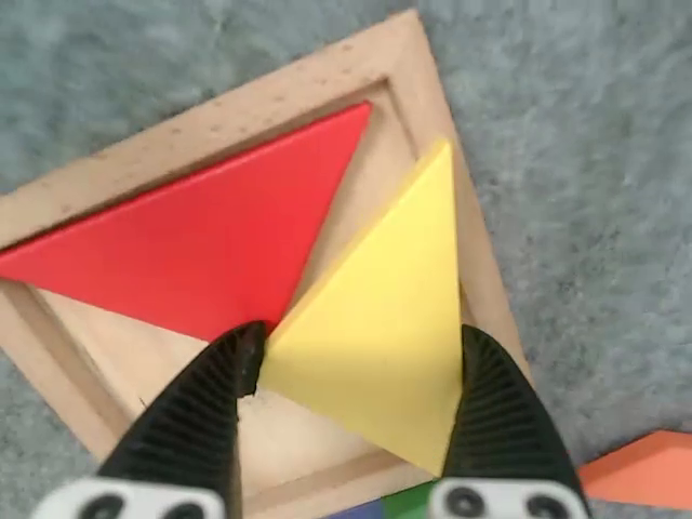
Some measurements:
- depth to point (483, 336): 5 inches
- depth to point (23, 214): 5 inches
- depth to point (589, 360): 6 inches
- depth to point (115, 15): 4 inches
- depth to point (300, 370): 5 inches
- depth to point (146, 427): 3 inches
